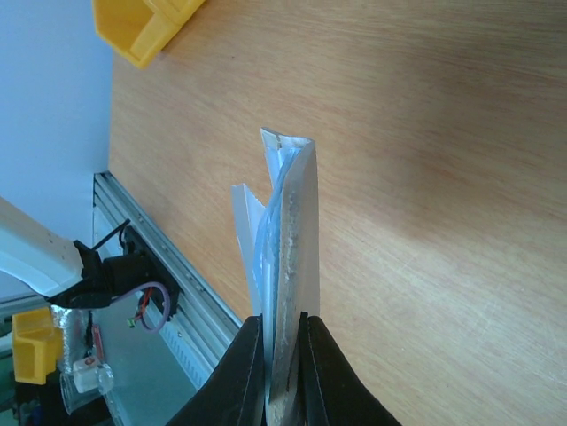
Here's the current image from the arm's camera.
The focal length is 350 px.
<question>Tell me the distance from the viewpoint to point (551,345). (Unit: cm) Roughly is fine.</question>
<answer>18 cm</answer>
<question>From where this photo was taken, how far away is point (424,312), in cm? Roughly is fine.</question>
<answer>24 cm</answer>
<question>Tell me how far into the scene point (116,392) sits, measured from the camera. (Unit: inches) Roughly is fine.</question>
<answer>32 in</answer>
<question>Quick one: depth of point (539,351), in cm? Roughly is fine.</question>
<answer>19 cm</answer>
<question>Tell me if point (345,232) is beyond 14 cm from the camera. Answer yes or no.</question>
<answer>Yes</answer>
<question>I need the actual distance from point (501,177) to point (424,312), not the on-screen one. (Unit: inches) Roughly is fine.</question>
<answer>4 in</answer>
